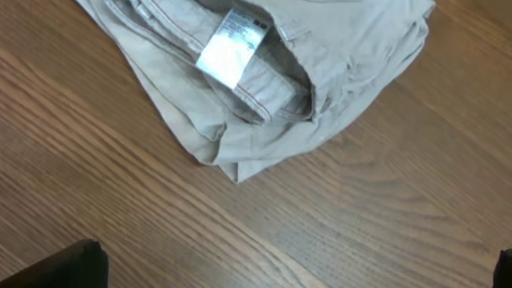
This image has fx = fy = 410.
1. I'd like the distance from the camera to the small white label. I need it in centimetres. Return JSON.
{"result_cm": 33.5}
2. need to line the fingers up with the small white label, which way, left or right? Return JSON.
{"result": "left"}
